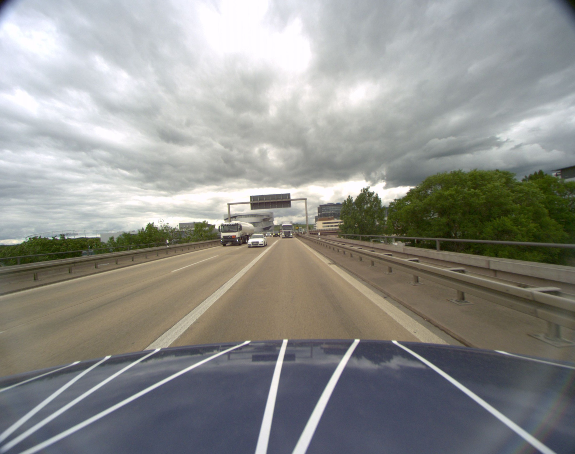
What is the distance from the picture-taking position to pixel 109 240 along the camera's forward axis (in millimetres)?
29669

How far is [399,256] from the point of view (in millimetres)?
7598

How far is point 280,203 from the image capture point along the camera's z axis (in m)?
40.6

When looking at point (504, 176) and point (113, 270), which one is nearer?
point (113, 270)

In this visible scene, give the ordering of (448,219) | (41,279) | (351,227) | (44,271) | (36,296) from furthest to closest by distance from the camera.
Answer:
(448,219), (351,227), (41,279), (44,271), (36,296)

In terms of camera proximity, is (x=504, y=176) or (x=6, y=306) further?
(x=504, y=176)

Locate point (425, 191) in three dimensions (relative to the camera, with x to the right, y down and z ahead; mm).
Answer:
(30793, -7884, 47972)

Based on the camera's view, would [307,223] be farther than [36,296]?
Yes

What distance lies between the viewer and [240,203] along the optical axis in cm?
4159

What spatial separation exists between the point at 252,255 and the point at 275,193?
28.2m

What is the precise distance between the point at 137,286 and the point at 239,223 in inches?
794

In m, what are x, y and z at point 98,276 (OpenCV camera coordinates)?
(-8.97, 2.36, 9.92)

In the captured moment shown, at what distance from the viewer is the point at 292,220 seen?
5262cm

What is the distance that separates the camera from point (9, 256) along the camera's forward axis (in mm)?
31563

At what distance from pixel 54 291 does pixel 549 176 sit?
7265 cm

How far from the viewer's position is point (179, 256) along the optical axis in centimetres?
1699

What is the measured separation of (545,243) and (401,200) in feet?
86.3

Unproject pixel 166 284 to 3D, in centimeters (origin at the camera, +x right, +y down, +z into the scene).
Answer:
(-438, 208, 758)

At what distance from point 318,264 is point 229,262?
5.35 m

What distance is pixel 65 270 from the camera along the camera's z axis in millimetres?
9219

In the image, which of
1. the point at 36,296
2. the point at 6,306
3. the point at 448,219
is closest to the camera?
the point at 6,306

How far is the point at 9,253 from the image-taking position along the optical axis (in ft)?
102

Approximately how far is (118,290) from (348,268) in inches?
324
